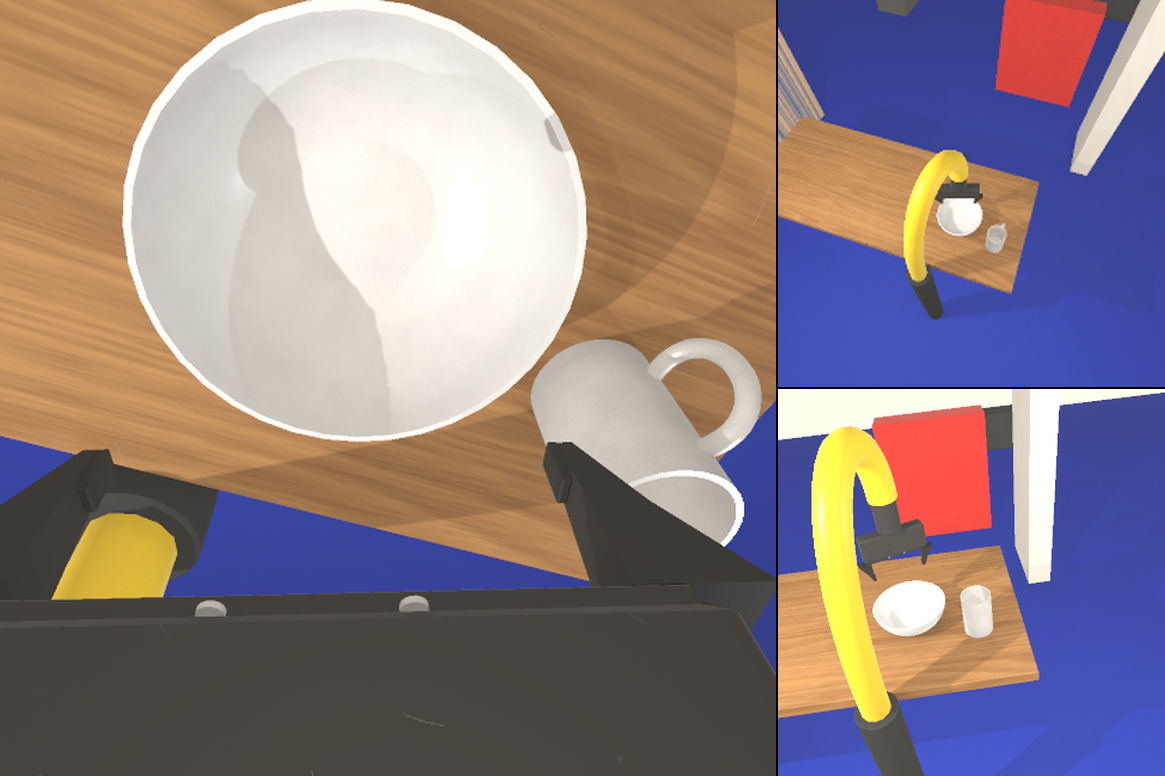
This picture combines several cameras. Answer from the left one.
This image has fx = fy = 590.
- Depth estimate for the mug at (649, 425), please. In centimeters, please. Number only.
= 26.3
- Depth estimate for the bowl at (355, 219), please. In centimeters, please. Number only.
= 27.9
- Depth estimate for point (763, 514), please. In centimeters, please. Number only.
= 155.6
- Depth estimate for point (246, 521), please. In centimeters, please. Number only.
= 154.1
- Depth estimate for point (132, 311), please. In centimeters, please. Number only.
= 30.9
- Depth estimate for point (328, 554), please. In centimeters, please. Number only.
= 162.4
